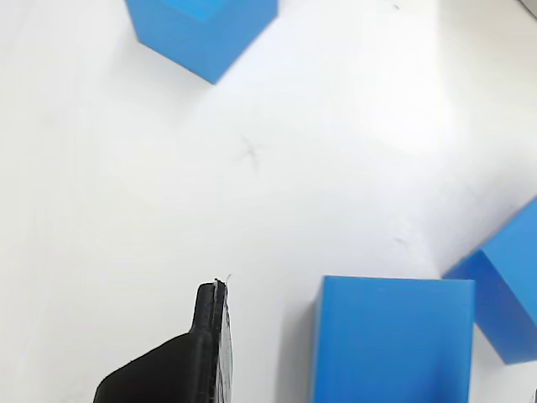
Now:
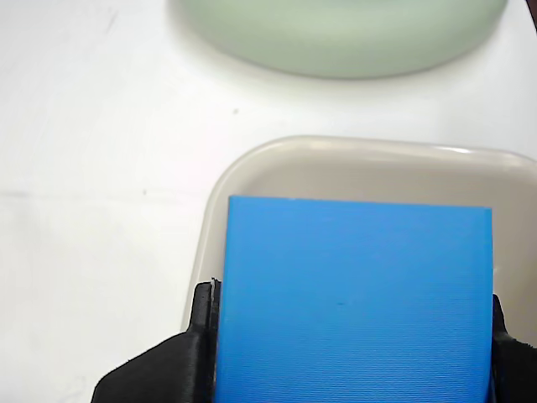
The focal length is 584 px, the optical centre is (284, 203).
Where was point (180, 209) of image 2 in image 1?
out of view
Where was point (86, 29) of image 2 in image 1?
out of view
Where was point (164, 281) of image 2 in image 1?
out of view
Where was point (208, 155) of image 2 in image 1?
out of view
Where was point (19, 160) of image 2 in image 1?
out of view
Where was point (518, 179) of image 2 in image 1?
out of view
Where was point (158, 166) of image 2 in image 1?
out of view
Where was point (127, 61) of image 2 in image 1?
out of view
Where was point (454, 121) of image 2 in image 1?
out of view
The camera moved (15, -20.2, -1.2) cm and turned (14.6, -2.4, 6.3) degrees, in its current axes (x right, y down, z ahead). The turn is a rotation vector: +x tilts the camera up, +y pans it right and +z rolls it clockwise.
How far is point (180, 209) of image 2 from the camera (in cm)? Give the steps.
Match in image 1: out of view, so can't triangulate
Depth ≈ 38.0 cm
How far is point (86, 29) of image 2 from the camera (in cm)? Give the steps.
Match in image 1: out of view, so can't triangulate
Depth ≈ 48.9 cm
